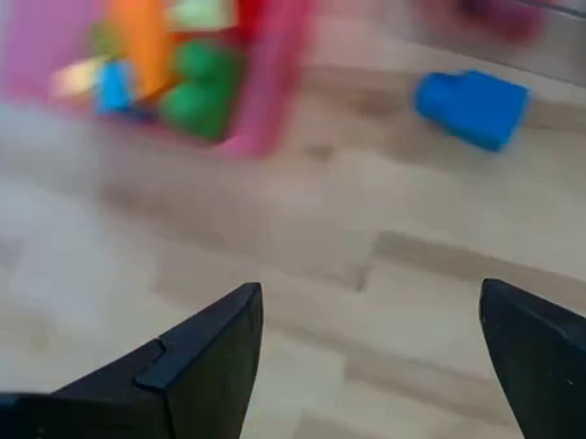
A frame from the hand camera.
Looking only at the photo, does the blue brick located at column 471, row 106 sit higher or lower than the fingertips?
Higher.
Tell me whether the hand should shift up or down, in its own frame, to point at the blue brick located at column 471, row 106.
Up.
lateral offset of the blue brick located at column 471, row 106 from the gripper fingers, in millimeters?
61 mm to the right.
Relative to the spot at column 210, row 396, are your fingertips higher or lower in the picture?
Higher.
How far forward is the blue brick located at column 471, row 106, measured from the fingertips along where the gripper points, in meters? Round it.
Approximately 0.15 m.
